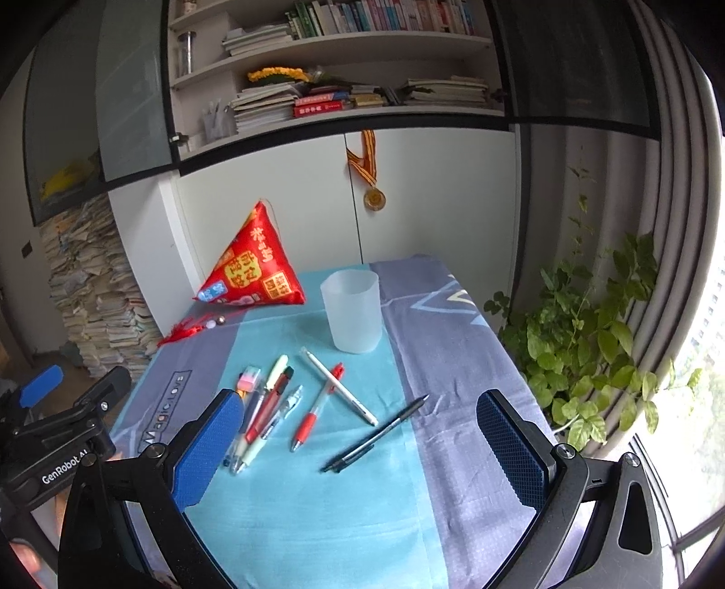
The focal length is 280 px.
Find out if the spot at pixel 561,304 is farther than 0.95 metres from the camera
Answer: Nope.
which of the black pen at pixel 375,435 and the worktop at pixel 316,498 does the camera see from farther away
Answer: The black pen is further away.
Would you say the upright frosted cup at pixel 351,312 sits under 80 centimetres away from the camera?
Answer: Yep.
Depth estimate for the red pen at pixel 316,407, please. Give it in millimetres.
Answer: 302 millimetres from the camera.
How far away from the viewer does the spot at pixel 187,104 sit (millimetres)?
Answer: It's about 583 millimetres away.
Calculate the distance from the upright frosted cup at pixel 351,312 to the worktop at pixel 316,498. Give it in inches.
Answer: The distance is about 8.6 inches.
